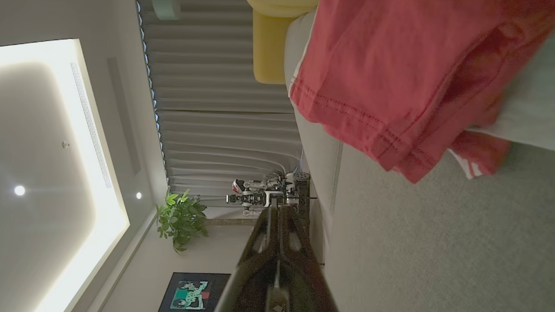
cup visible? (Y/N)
N.
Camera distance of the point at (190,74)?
11.3ft.
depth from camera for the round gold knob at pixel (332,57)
Round gold knob not found.
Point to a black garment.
No black garment visible.
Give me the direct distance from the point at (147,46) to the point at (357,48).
12.0ft.
